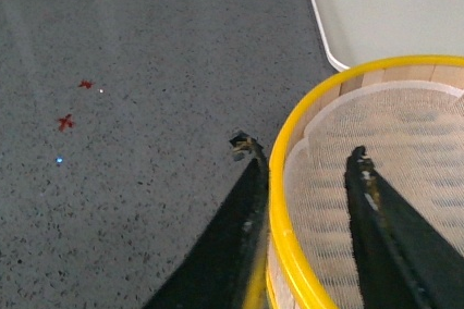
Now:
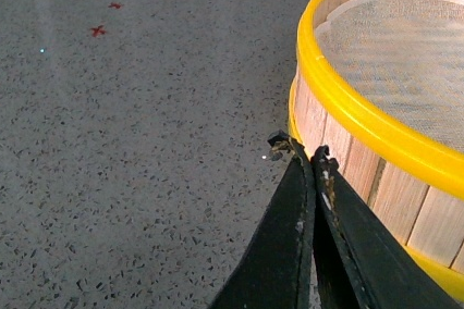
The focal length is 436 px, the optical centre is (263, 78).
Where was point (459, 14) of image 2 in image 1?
[449, 104]
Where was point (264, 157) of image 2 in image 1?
hidden
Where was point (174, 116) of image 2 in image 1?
[140, 248]
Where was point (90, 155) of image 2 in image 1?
out of view
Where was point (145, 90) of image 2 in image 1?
[111, 209]
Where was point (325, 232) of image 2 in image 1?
on the gripper
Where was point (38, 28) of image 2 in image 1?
[2, 121]
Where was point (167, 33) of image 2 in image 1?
[138, 122]
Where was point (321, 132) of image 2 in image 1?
out of view
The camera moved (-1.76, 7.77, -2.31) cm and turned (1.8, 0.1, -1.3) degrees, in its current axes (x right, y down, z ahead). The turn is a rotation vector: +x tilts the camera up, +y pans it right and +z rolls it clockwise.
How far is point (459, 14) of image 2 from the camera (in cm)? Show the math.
Same point in image 1: (449, 104)
Lens distortion: small
Corrected for the turn = (449, 104) rotated by (-1.8, -0.1, 1.3) degrees = (448, 122)
Shift in y = 122 - 14 = 108 px
Pixels from centre = 122 - 78 = 44 px
Depth = (focal length × move down - pixels from centre × move ahead) / shift = (436 × 7.77 - 44 × (-2.31)) / 108 = (3387.72 - (-101.64)) / 108 = 3489.36 / 108 = 32.3 cm
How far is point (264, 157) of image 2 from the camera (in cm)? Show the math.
Same point in image 1: hidden, so can't triangulate
Estimated depth ≈ 23.7 cm
